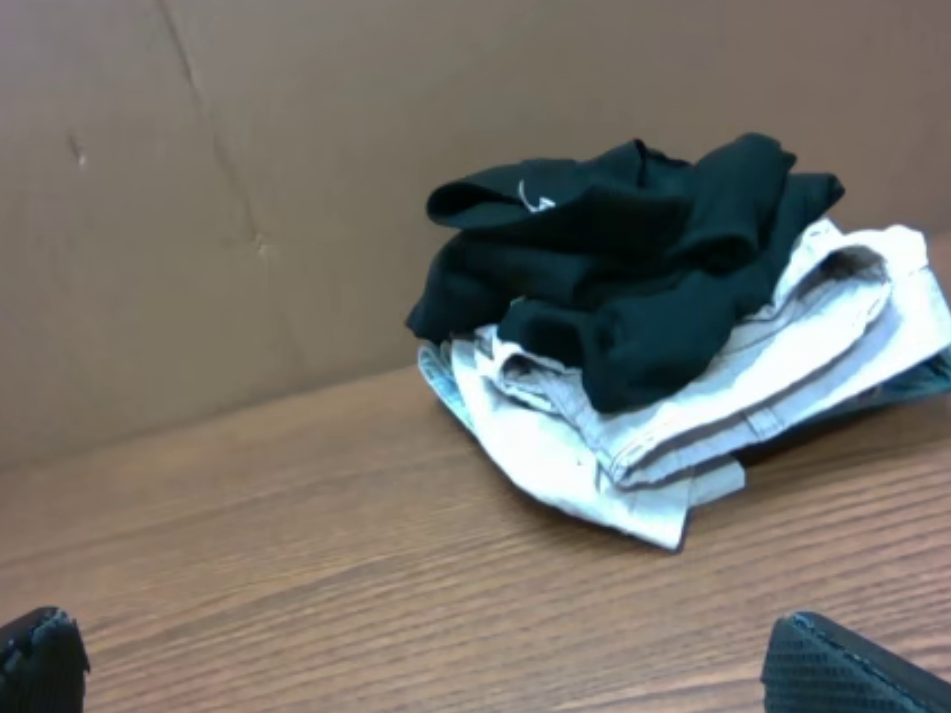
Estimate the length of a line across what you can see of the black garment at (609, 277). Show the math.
Actual size: about 20.6 cm
Endpoints: (426, 288), (783, 267)
Size in pixels = sqrt((783 - 426)^2 + (288 - 267)^2) = 358 px
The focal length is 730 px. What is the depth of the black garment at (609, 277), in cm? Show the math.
Depth = focal length * actual size / size in pixels = 730 * 20.6 / 358 = 42.0 cm
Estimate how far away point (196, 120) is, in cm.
54.2
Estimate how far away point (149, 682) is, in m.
0.373
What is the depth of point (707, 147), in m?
0.582
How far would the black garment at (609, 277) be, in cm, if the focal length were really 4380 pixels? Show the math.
Depth = focal length * actual size / size in pixels = 4380 * 20.6 / 358 = 252.0 cm
